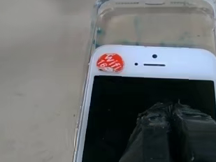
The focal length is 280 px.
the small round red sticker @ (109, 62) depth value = 12 cm
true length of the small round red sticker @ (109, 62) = 1 cm
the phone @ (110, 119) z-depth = 11 cm
